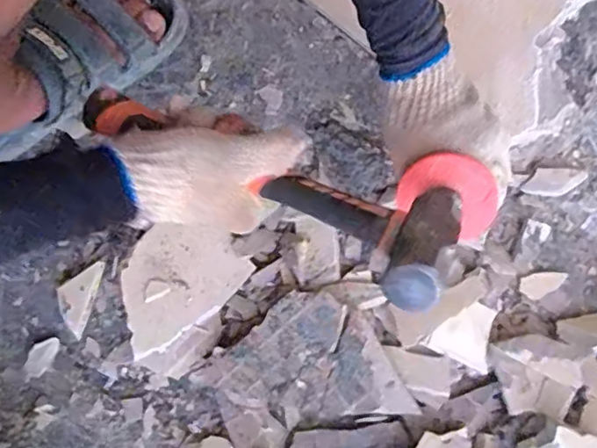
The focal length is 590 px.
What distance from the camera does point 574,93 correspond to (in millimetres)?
600

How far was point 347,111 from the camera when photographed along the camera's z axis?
0.59 meters

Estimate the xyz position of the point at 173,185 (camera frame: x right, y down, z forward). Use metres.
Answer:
(-0.080, -0.024, 0.374)

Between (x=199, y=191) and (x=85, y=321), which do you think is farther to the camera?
(x=85, y=321)

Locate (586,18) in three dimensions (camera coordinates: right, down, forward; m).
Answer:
(0.304, -0.217, 0.617)

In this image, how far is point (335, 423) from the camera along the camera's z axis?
526 millimetres

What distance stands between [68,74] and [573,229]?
1.630 feet

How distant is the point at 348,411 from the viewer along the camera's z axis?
0.52 meters

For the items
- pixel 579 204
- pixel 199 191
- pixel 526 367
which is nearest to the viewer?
pixel 199 191

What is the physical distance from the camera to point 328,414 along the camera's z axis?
52.5 centimetres

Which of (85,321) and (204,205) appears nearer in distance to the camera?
(204,205)

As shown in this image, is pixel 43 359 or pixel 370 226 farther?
pixel 43 359

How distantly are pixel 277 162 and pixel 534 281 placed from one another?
307mm

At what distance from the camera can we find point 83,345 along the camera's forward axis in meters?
0.55

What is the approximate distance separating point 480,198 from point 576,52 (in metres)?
0.27

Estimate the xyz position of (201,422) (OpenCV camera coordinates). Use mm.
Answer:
(-88, 179, 531)

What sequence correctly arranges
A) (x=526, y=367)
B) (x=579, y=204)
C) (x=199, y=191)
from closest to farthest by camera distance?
(x=199, y=191) < (x=526, y=367) < (x=579, y=204)

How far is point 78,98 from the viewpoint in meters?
0.53

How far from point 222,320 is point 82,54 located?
0.27 meters

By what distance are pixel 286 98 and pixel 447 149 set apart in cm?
20.4

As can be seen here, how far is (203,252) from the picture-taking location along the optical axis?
546 millimetres

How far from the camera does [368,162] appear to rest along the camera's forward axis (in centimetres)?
57.5

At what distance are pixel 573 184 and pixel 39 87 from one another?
509mm
